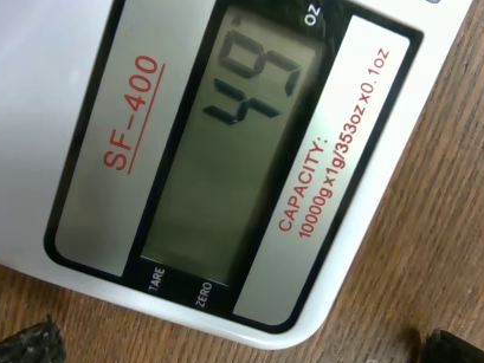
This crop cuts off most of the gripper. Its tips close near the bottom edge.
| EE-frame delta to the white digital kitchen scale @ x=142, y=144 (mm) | 20 left / 51 up / 2 forward |
